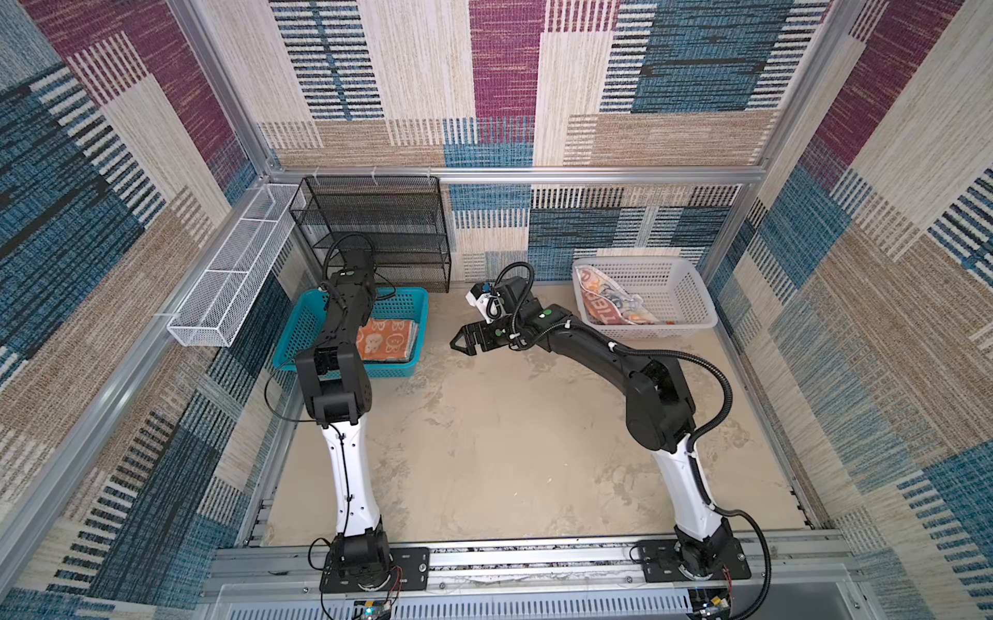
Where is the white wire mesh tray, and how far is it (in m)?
(250, 248), 0.830 m
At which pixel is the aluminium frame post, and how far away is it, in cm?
(712, 269), 120.3 cm
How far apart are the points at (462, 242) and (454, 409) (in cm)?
48.6
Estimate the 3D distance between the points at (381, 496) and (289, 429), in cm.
32.4
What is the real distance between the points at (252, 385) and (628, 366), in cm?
82.2
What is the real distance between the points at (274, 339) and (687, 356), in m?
0.94
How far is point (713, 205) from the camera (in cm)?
106.5
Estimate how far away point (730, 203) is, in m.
1.06
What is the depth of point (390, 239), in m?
1.13
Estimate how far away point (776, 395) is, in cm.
95.7
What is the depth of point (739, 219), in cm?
106.9
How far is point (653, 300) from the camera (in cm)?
117.0
